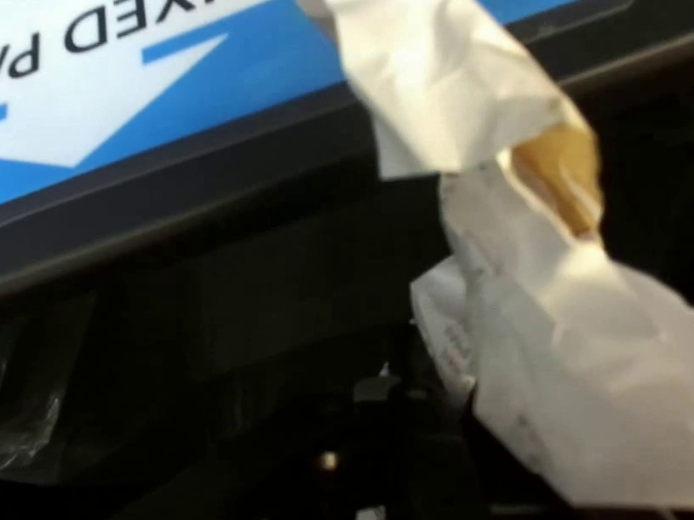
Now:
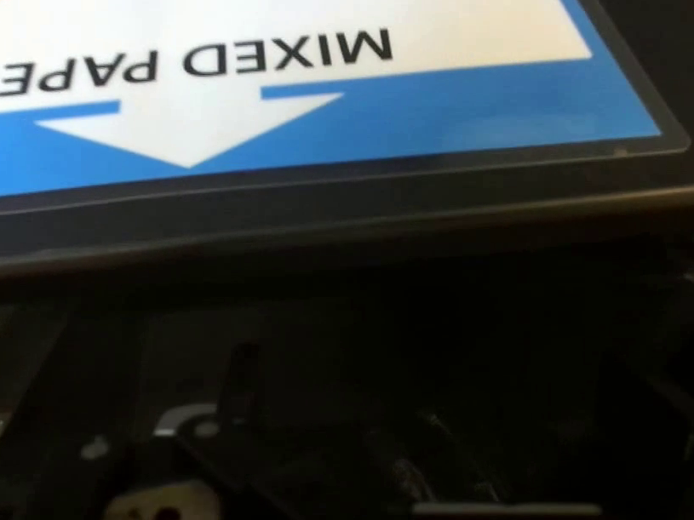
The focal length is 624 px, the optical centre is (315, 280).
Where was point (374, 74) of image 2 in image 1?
[259, 0]
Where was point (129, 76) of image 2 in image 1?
[13, 71]
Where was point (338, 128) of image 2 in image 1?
[223, 80]
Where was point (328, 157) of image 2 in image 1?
[214, 118]
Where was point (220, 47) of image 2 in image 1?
[100, 10]
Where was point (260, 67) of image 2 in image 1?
[140, 25]
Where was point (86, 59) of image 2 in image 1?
out of view
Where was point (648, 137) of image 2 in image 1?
out of view
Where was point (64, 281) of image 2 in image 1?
out of view
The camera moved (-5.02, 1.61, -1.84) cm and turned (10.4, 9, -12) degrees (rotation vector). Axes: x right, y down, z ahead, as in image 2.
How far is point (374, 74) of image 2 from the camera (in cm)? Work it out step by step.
Same point in image 1: (259, 0)
Lens distortion: small
Without the rotation = (259, 0) rotated by (-10.4, -9, 12) degrees = (211, 108)
Disparity in x = 211 - 374 = -163 px
Pixels from centre = 211 - 315 = -104 px
Depth = (focal length * move right - pixels from centre * move ahead) / disparity = (624 * (-5.02) - (-104) * (-1.84)) / (-163) = (-3132.48 - 191.36) / (-163) = -3323.84 / (-163) = 20.4 cm
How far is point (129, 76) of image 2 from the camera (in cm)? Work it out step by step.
Same point in image 1: (13, 71)
Lens distortion: small
Without the rotation = (13, 71) rotated by (-10.4, -9, 12) degrees = (-56, 109)
Disparity in x = -56 - 129 = -185 px
Pixels from centre = -56 - 315 = -371 px
Depth = (focal length * move right - pixels from centre * move ahead) / disparity = (624 * (-5.02) - (-371) * (-1.84)) / (-185) = (-3132.48 - 682.64) / (-185) = -3815.12 / (-185) = 20.6 cm
